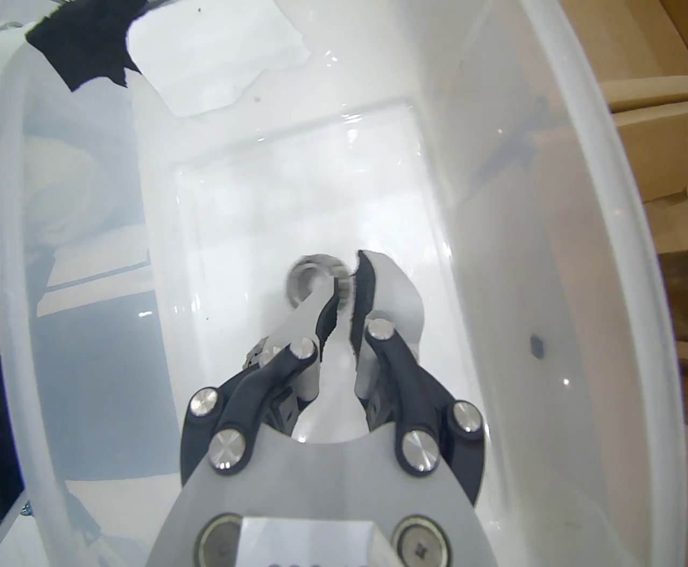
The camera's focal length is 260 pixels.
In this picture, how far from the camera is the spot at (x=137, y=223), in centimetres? 46.3 cm
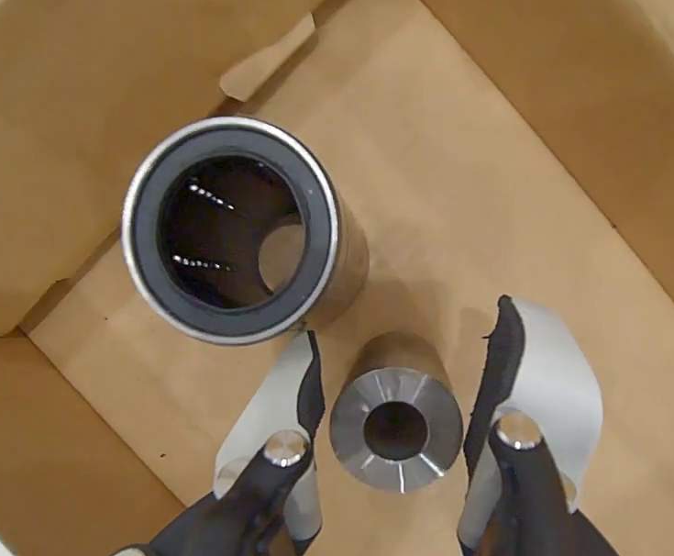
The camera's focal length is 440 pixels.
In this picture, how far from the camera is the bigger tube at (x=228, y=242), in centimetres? 14.2 cm
